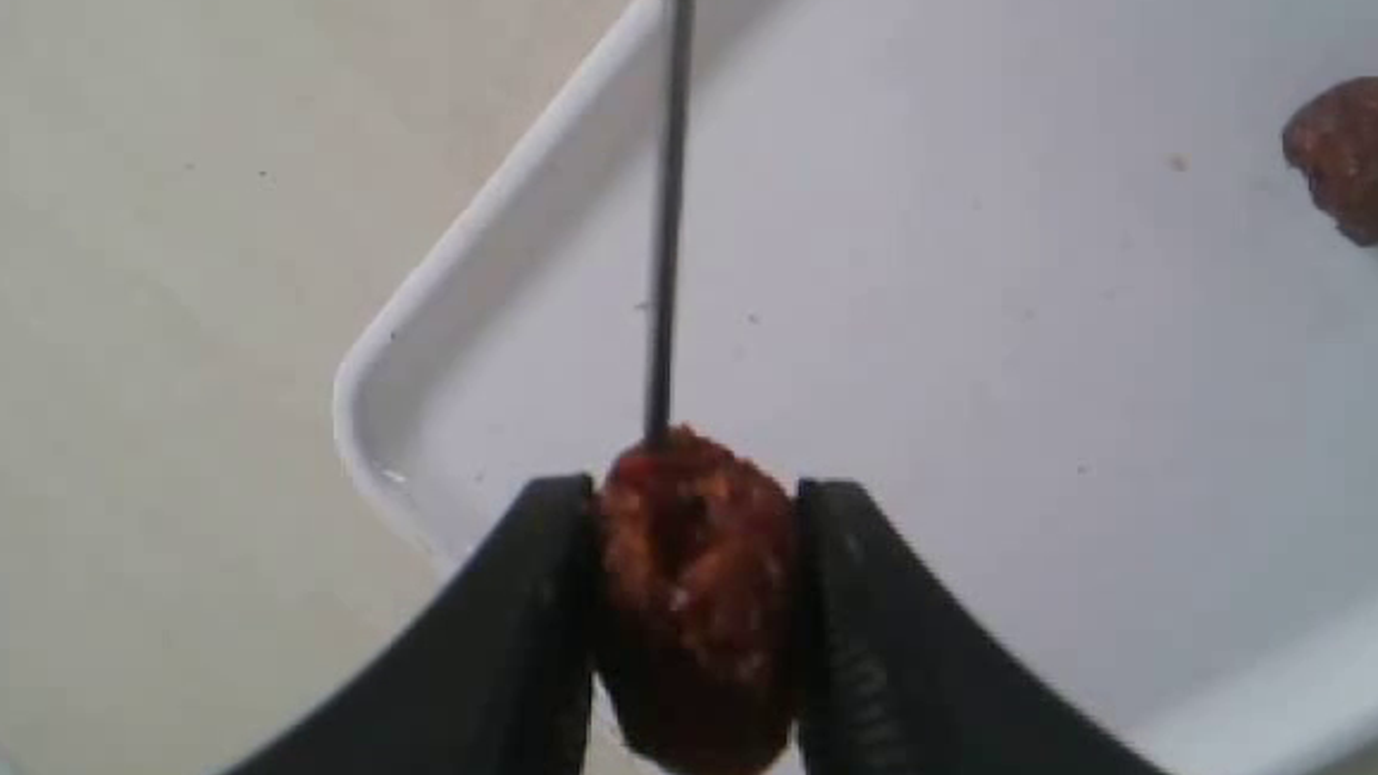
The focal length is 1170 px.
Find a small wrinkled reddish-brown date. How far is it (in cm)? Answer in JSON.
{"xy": [699, 532], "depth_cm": 10.7}
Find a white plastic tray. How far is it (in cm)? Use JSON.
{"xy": [1016, 280], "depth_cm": 22.2}
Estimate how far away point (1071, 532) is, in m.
0.23
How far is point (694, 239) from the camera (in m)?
0.24
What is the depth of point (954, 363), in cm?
23.2
